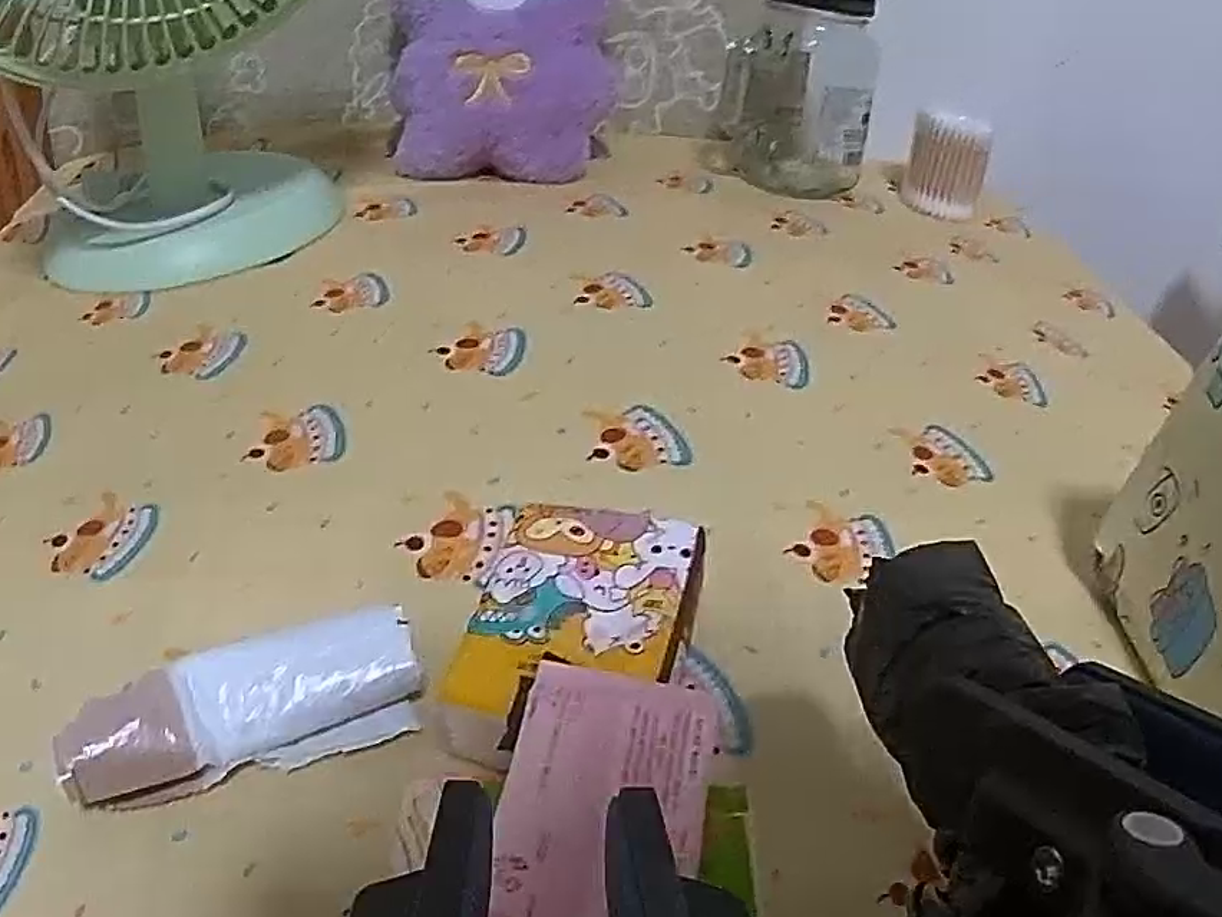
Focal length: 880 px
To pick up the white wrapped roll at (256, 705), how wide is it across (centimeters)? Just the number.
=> 2.8
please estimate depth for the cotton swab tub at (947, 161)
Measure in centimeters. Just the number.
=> 49.4
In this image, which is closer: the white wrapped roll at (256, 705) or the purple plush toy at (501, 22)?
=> white wrapped roll
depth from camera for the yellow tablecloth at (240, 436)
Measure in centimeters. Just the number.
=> 29.7
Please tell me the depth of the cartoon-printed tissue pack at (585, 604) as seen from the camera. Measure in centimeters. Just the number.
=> 21.2
